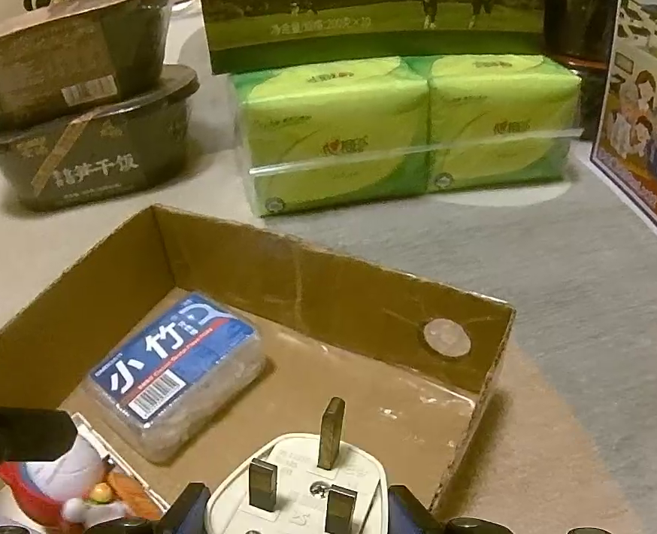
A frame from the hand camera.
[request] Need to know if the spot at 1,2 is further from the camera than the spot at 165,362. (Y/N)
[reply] Y
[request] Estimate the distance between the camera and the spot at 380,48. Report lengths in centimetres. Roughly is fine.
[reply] 41 cm
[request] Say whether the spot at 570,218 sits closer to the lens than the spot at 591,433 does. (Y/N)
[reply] N
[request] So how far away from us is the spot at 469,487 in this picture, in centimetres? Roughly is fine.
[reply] 24 cm
